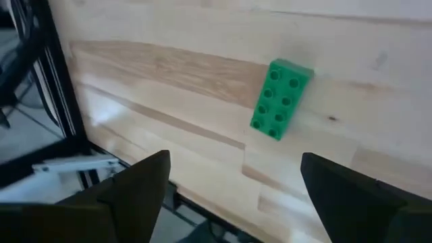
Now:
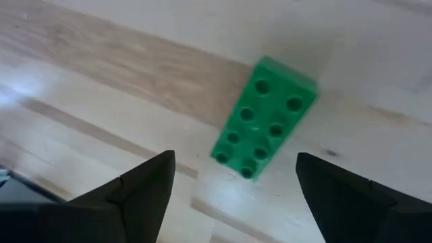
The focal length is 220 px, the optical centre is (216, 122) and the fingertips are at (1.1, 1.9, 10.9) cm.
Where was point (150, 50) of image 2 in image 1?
[211, 64]
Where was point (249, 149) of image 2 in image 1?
[272, 116]
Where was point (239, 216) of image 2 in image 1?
[276, 177]
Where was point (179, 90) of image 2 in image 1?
[229, 87]
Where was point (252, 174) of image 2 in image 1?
[276, 133]
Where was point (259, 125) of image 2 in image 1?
[276, 99]
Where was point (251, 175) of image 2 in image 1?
[275, 134]
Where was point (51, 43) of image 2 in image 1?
[154, 68]
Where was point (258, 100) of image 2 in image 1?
[273, 83]
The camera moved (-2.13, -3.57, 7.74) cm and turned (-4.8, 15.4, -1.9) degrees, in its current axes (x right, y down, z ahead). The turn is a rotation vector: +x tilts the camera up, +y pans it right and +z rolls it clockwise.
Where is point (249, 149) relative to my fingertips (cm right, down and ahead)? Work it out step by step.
Match in image 1: (272, 116)
Lens distortion: small
Corrected for the turn = (272, 116) rotated by (4.8, -15.4, 1.9) degrees = (212, 99)
Disparity in y = 99 - 149 = -50 px
Pixels from centre = 99 - 122 = -23 px
Depth = (focal length * move down - pixels from centre * move ahead) / disparity = (220 * (-3.57) - (-23) * 7.74) / (-50) = (-785.4 - (-178.02)) / (-50) = -607.38 / (-50) = 12.1 cm
Right of the camera = (x - centre x) * depth / focal length = (249 - 216) * 12.1 / 220 = 1.8 cm
Down from the camera = (y - centre y) * depth / focal length = (149 - 122) * 12.1 / 220 = 1.5 cm
From the fingertips = (right, down, depth) - fingertips = (1.8, 1.5, 12.1) - (1.1, 1.9, 10.9) = (0.7, -0.4, 1.2) cm
Between the fingers? maybe
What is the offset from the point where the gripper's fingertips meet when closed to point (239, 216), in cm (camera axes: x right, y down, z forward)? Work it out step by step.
Match in image 1: (276, 177)
Lens distortion: small
Corrected for the turn = (276, 177) rotated by (4.8, -15.4, 1.9) degrees = (213, 157)
Disparity in y = 157 - 216 = -59 px
Pixels from centre = 157 - 122 = 35 px
Depth = (focal length * move down - pixels from centre * move ahead) / disparity = (220 * (-3.57) - 35 * 7.74) / (-59) = (-785.4 - 270.9) / (-59) = -1056.3 / (-59) = 17.9 cm
Right of the camera = (x - centre x) * depth / focal length = (239 - 216) * 17.9 / 220 = 1.9 cm
Down from the camera = (y - centre y) * depth / focal length = (216 - 122) * 17.9 / 220 = 7.6 cm
From the fingertips = (right, down, depth) - fingertips = (1.9, 7.6, 17.9) - (1.1, 1.9, 10.9) = (0.8, 5.7, 7.0) cm
Between the fingers? no
